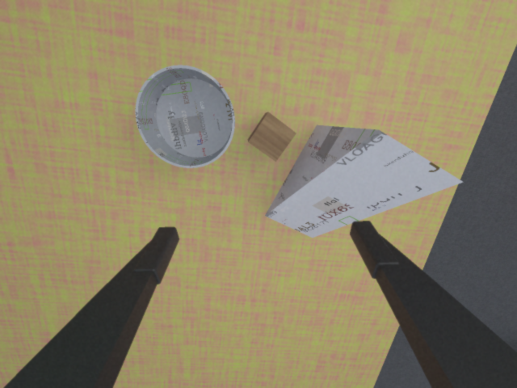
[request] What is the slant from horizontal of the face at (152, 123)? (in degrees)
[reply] around 85°
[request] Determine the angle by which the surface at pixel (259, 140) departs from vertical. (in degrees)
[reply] around 90°
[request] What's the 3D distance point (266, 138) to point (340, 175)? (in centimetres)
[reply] around 8 cm
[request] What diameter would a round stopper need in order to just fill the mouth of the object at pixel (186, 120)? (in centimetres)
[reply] around 8 cm
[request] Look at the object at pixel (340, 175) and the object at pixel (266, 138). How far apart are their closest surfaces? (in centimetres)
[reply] around 2 cm
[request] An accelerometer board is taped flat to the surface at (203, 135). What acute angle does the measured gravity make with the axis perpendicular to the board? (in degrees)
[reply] around 0°
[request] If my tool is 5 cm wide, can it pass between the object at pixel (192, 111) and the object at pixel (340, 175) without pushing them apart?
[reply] yep
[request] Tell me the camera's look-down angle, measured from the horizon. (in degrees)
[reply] around 71°
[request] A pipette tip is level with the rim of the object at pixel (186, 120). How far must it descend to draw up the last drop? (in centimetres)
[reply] around 4 cm
